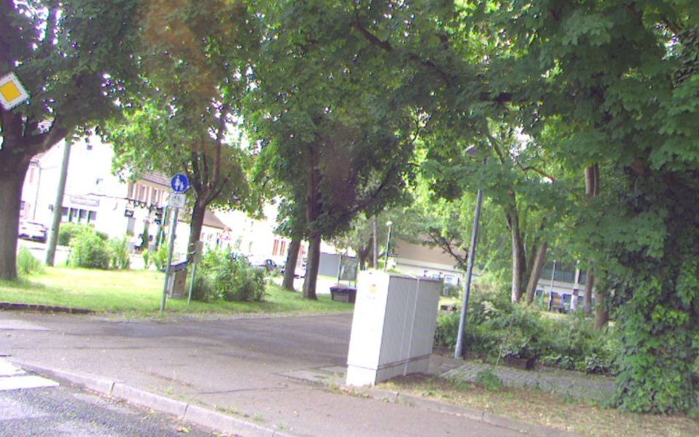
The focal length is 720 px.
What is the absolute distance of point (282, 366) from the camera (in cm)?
994

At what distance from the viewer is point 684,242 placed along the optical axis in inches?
316

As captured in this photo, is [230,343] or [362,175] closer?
[230,343]

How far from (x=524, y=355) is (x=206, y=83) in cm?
794

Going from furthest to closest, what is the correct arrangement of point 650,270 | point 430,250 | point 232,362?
point 430,250 > point 232,362 > point 650,270

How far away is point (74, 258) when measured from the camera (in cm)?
3118

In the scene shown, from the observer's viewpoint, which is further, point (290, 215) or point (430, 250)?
point (430, 250)

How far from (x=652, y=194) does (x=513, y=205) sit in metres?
1.61

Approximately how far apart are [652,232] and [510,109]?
3.20 metres

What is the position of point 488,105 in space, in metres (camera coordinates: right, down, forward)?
(2.01, -1.55, 10.20)

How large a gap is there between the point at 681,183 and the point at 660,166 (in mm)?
1737

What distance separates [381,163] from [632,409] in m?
17.9

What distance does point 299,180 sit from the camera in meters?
28.1

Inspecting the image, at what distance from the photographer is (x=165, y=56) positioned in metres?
12.8

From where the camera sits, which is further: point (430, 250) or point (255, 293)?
point (430, 250)

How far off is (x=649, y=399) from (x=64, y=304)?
10409 millimetres

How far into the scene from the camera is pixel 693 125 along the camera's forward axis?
600 centimetres

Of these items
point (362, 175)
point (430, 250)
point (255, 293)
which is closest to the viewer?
point (255, 293)

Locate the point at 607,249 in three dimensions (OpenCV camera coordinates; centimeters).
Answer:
(291, 33, 783)

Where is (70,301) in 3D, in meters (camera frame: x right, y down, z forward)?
(-5.51, 1.62, 14.86)

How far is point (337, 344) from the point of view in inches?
553

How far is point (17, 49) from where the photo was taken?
15437mm

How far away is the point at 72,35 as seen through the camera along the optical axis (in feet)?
41.0
